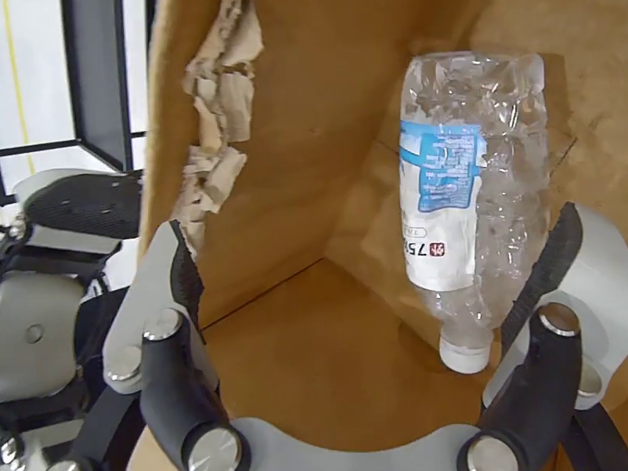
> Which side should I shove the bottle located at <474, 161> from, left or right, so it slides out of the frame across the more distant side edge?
right
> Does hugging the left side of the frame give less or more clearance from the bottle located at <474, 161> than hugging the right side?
more
